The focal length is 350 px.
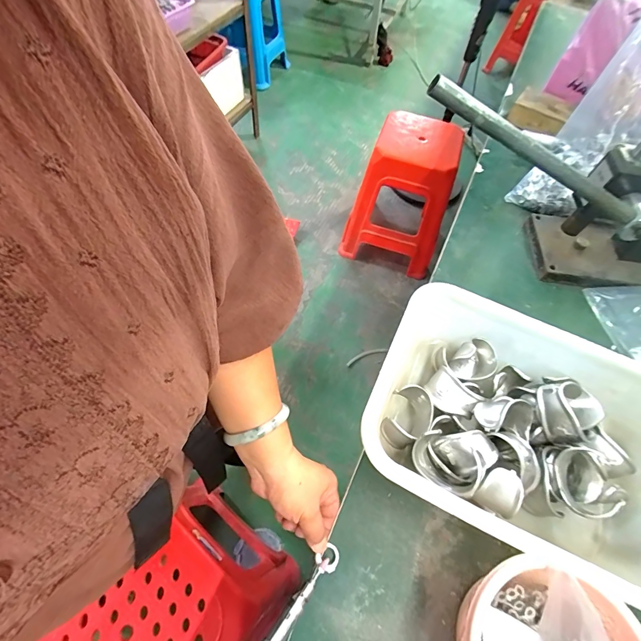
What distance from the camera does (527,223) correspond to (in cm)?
62.0

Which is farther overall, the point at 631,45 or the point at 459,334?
the point at 631,45

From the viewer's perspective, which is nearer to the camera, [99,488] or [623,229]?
[99,488]

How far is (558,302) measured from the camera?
0.55 m

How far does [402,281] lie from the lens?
1480mm

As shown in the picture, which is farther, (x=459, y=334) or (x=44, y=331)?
(x=459, y=334)

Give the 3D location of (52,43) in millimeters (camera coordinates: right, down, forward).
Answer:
(-88, -91, 115)

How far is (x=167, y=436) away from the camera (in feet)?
0.61

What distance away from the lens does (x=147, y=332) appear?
0.529 feet

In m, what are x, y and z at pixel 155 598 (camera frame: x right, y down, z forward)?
(-0.262, 0.442, 0.557)

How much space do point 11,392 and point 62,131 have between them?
0.313ft

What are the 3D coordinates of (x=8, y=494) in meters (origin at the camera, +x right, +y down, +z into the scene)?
(-0.120, 0.067, 0.135)

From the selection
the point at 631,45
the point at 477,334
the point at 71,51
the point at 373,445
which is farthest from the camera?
the point at 631,45

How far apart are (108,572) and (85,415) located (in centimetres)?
18.7

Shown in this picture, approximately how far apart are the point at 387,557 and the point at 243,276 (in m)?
0.32

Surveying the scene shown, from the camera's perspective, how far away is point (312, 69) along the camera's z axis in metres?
2.25

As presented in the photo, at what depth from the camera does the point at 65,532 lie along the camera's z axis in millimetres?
154

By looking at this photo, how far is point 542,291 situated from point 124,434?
0.60 meters

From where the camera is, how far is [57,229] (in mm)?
128

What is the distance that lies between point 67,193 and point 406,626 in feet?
1.42

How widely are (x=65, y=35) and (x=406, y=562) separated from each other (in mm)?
456

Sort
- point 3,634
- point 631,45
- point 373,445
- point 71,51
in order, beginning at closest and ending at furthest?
point 71,51 < point 3,634 < point 373,445 < point 631,45

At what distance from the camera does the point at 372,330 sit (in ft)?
4.38
